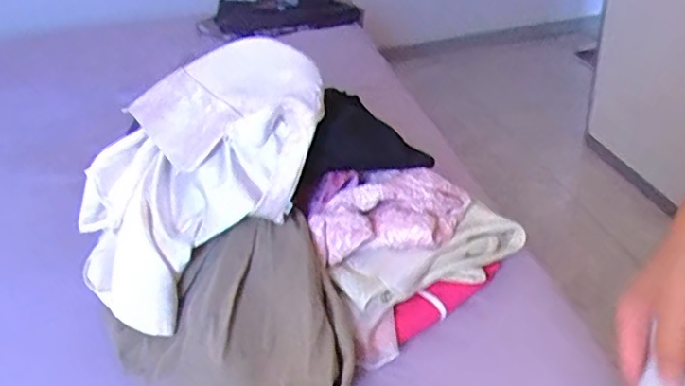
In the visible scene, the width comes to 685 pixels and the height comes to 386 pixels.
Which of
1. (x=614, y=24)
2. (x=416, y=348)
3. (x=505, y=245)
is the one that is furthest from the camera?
(x=614, y=24)

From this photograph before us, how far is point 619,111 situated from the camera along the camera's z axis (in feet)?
5.916

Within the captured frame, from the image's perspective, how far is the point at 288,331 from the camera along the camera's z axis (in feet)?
1.953

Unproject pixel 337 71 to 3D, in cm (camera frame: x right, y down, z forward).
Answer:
(-1.4, -32.5, 158.8)

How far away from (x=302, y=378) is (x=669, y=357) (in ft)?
1.018

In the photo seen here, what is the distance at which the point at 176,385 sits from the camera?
1.950 ft

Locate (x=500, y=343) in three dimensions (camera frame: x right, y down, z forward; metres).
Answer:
(0.182, 0.174, 0.684)

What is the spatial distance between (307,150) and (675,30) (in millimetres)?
1556

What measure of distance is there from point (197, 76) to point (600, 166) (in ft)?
5.058

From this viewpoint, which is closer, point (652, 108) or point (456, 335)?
point (456, 335)

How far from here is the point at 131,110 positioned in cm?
75.4

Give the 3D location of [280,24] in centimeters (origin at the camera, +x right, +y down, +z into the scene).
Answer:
(-16.6, -45.3, 159.3)

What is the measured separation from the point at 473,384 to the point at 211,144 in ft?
1.286

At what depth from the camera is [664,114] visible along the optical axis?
1.798 metres

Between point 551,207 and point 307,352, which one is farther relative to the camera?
point 551,207

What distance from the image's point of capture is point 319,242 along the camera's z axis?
670 millimetres

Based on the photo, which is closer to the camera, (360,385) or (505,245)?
(360,385)

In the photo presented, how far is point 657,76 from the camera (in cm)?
178.0

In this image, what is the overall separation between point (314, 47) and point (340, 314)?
3.613 ft

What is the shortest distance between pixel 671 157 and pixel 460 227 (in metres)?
1.374

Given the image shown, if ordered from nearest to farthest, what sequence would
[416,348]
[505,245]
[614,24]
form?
1. [416,348]
2. [505,245]
3. [614,24]

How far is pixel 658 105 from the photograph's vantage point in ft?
5.891

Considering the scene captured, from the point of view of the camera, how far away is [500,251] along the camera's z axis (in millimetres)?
724
